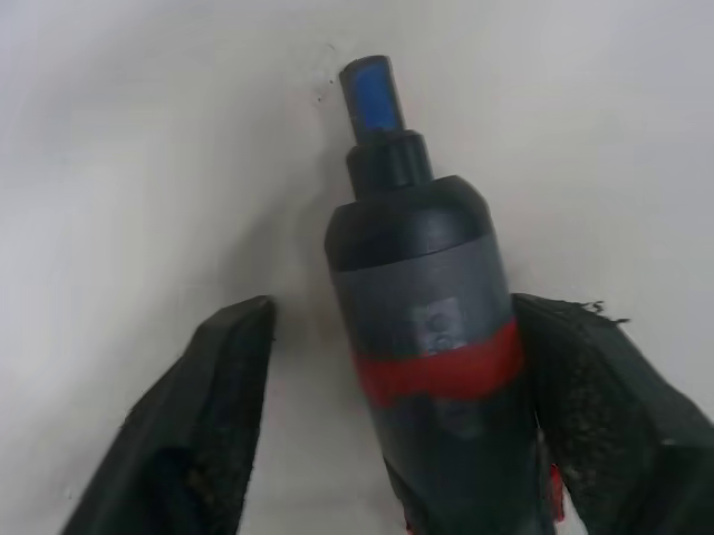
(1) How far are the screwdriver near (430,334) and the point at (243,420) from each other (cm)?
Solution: 3.6
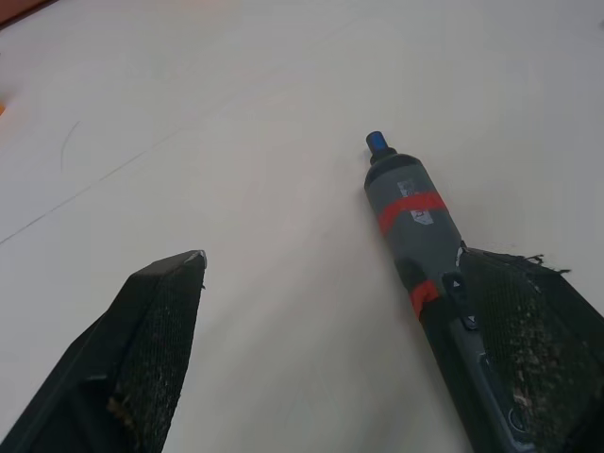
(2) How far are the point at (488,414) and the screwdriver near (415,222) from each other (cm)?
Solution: 8.0
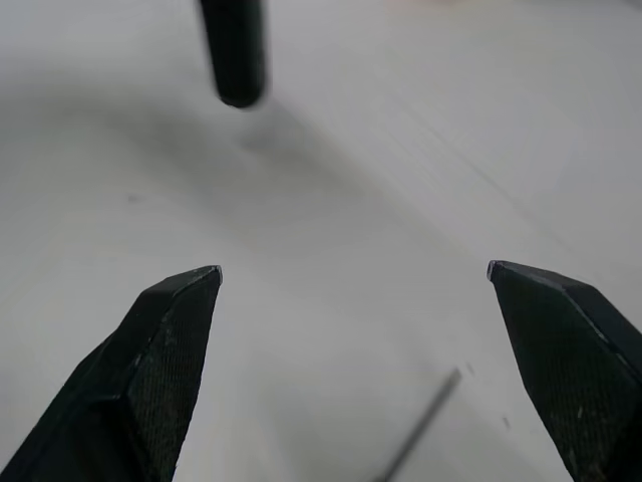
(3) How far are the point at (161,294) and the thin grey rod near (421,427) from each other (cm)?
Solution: 15.7
